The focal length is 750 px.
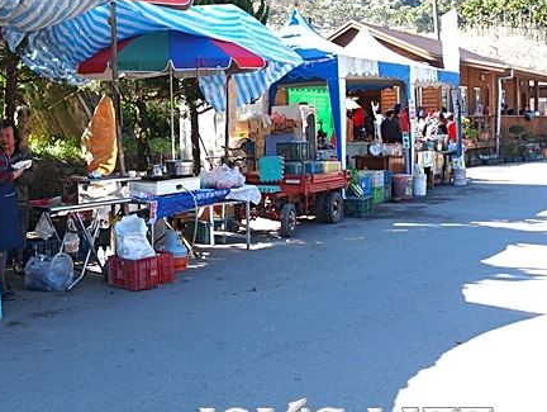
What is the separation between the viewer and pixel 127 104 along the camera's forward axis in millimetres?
13460

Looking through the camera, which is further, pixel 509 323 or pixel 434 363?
pixel 509 323

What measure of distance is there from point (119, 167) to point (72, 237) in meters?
1.03

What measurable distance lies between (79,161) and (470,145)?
17233 millimetres

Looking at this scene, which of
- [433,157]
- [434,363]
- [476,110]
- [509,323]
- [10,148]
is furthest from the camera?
[476,110]

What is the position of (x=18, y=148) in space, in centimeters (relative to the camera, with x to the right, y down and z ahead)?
(-315, -69, 892)

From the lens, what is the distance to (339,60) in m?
12.8

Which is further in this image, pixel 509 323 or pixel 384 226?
pixel 384 226

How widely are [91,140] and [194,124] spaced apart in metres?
3.51

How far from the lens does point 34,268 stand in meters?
7.74

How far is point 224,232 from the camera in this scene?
11.4 meters

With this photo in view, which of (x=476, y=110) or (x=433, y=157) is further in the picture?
(x=476, y=110)

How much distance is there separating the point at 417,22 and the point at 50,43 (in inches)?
2710

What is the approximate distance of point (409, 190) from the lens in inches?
643

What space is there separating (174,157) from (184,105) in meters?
3.52

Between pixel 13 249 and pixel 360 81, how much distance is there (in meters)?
11.9

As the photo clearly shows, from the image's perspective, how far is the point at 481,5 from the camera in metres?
63.4

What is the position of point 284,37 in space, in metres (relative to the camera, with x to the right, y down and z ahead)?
(0.20, -3.07, 13.54)

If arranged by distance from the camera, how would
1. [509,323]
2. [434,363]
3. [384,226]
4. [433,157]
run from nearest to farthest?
[434,363], [509,323], [384,226], [433,157]

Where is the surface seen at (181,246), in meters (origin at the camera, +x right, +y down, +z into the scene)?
(-1.11, 0.49, 9.02)

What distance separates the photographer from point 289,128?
1262 cm

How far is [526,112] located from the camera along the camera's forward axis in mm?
31937

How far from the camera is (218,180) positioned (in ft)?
32.2
